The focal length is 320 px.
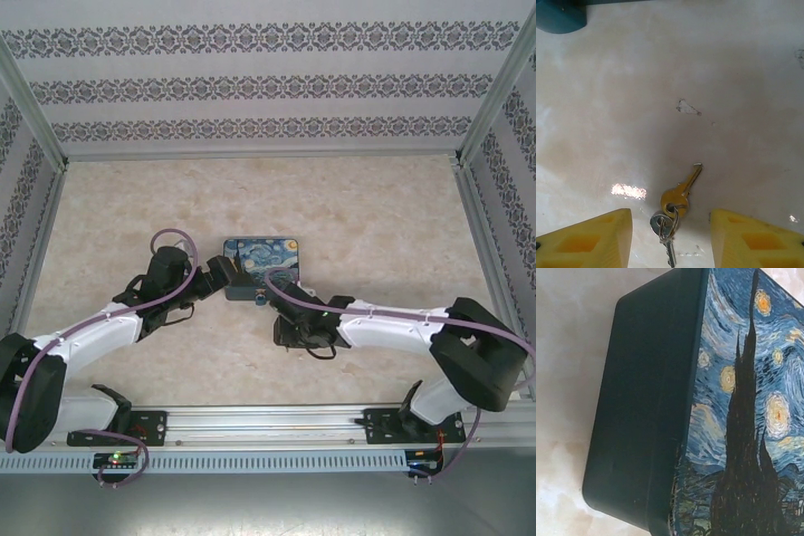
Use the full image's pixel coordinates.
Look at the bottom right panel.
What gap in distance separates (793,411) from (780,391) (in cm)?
1.5

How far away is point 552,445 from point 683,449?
0.251 feet

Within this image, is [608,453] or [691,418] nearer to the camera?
[691,418]

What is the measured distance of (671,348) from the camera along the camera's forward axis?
0.427ft

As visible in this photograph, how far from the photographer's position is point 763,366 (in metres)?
0.15

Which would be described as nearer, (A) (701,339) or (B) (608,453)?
(A) (701,339)

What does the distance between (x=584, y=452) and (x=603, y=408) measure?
0.03m

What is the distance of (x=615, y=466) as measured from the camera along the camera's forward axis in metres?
0.15

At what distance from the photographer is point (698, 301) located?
0.409 feet

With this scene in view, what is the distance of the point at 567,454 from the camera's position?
0.539 feet

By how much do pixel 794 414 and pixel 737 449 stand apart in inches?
2.01

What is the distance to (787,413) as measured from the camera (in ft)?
0.53

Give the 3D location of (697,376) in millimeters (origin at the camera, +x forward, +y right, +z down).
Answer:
(121, 11, -10)

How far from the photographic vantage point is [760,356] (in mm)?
148

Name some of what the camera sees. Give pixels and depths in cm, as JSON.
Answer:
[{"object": "box", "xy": [759, 405], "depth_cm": 14.6}]

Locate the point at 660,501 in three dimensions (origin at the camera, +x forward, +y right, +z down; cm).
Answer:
(11.5, -0.3, 3.5)

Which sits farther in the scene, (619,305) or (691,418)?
(619,305)

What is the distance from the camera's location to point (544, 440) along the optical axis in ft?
0.52
